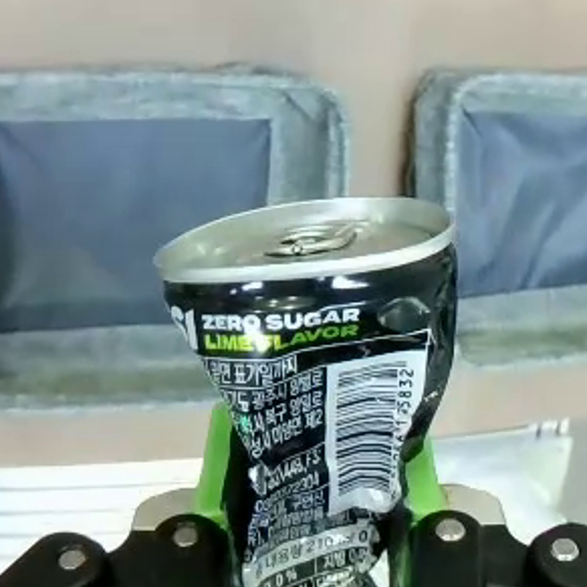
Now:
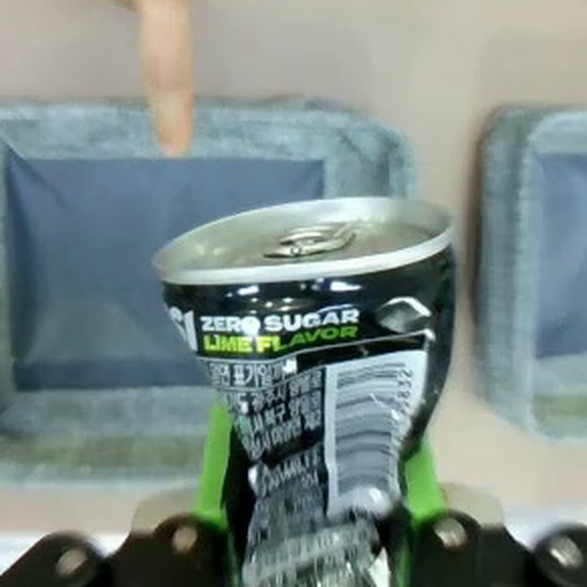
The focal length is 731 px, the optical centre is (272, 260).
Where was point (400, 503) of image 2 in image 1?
on the gripper
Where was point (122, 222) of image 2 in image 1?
[89, 177]
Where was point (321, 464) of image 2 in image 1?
moved
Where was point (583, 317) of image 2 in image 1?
[510, 260]
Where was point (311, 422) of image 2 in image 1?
moved
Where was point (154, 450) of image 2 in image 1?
[121, 382]
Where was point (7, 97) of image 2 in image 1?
out of view
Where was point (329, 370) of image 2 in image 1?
moved
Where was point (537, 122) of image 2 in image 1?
[463, 82]
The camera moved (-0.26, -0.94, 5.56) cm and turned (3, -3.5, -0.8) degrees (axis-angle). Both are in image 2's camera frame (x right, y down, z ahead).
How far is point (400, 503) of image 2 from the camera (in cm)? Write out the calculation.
Same point in image 1: it moves with the camera, so can't triangulate
Depth by eye ≈ 11.1 cm
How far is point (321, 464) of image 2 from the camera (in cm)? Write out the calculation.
Same point in image 1: it moved, so can't triangulate
Depth by eye ≈ 10.8 cm
